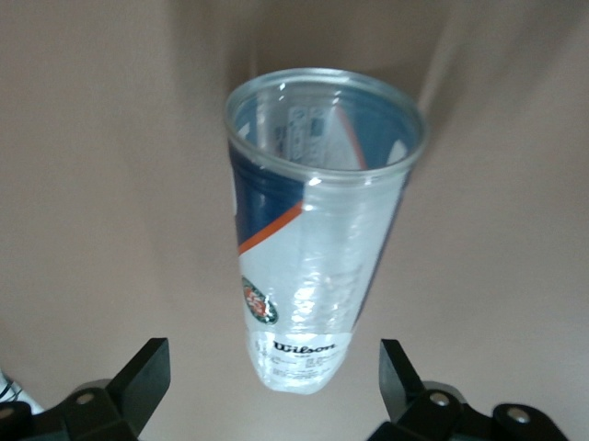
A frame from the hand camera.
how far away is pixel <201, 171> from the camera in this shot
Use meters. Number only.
0.202
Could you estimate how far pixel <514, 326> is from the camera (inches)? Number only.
11.2
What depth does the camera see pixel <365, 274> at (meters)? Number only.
0.154
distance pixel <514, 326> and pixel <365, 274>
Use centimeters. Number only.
20.3
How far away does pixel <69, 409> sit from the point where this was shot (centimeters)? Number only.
9.9
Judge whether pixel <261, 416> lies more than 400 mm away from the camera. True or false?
true
